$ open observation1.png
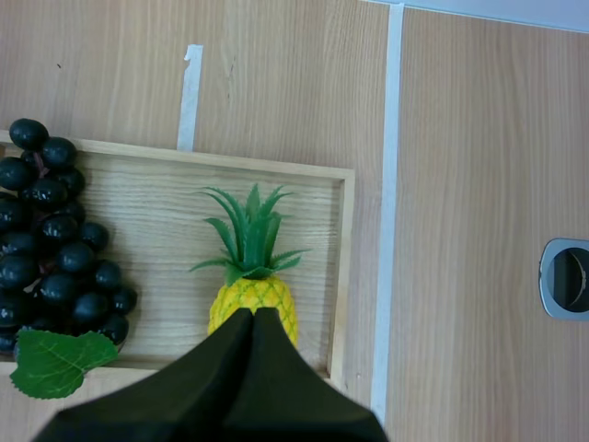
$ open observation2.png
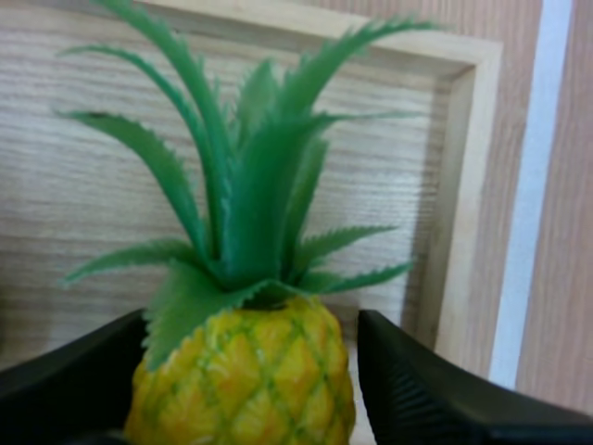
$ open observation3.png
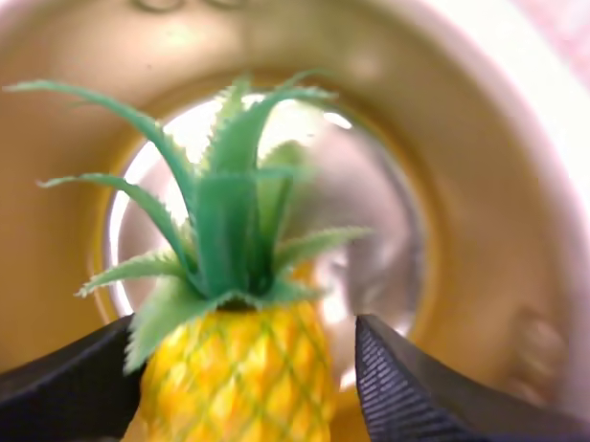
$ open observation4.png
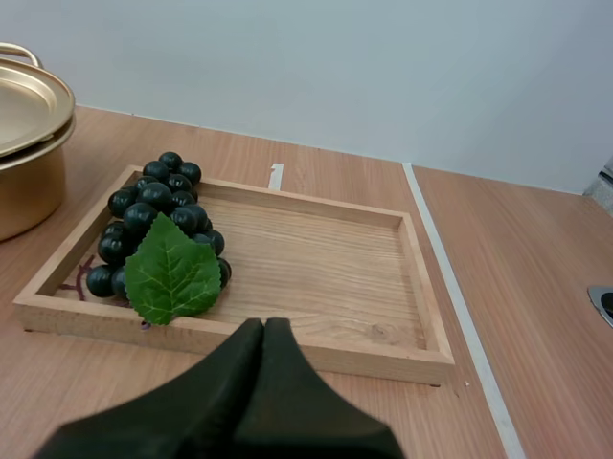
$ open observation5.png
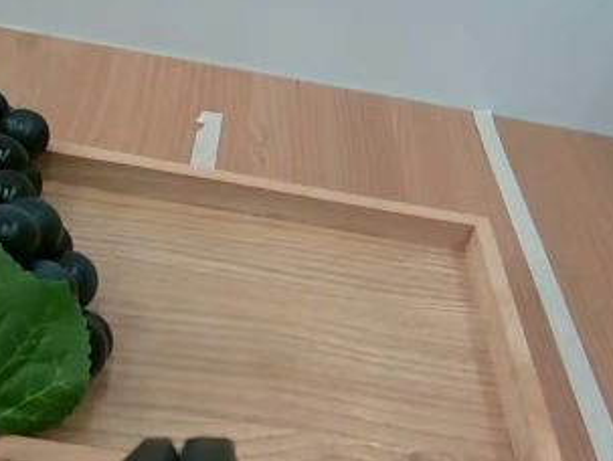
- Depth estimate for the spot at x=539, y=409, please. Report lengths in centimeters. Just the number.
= 27.0
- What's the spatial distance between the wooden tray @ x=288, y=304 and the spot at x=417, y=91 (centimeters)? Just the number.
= 23.0
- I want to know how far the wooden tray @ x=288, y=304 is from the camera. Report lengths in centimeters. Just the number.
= 30.7
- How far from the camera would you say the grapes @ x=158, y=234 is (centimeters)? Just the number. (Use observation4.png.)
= 21.1
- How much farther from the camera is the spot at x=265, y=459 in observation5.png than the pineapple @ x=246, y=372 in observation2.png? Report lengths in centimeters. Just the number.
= 17.7
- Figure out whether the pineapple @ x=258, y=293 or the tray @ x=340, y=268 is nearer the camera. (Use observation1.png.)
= pineapple
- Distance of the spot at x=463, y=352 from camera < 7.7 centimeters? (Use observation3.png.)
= Nope
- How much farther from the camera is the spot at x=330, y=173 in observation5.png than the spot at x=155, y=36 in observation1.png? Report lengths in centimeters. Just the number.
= 12.5
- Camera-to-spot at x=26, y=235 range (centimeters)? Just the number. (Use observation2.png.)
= 11.7
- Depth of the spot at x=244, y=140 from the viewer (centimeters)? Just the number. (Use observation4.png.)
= 46.0
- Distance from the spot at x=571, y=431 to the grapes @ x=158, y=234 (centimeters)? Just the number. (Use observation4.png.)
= 28.5
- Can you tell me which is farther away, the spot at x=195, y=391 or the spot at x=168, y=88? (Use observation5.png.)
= spot at x=168, y=88
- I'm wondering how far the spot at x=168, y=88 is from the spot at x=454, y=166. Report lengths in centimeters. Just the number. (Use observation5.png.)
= 16.5
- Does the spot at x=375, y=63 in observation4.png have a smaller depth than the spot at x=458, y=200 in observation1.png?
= Nope
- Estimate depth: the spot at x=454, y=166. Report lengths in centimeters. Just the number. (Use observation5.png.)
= 43.9
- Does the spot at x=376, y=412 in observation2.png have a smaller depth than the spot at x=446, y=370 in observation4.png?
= Yep
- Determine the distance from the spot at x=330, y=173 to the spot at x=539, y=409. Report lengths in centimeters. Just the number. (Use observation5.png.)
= 17.8
